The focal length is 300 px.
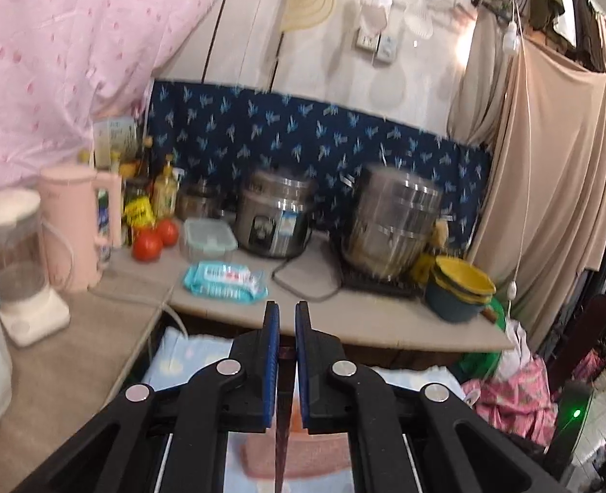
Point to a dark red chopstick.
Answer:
(281, 460)

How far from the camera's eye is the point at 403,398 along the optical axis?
0.231 ft

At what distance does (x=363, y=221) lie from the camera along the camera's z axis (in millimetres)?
855

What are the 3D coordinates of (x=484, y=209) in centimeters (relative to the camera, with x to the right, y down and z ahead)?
(76.7, -14.4, 108.6)

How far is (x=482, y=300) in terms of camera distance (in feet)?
2.575

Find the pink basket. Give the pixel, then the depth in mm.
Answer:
[310, 455], 317 mm

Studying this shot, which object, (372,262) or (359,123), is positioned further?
(359,123)

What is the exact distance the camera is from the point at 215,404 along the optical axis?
6.2 centimetres

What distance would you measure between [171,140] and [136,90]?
26.4 cm

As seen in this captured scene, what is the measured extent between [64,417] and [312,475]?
36.6 centimetres

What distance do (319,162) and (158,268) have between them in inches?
27.34

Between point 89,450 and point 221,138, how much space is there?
113.7 cm

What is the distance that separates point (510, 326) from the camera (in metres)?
0.991

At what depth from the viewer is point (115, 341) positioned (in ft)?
1.396

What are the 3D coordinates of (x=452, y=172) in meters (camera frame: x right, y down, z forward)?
(0.624, -0.296, 1.103)

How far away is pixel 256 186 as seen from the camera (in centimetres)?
86.6

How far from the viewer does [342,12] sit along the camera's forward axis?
3.100ft

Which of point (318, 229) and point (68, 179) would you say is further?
point (318, 229)

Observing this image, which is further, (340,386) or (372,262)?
(372,262)
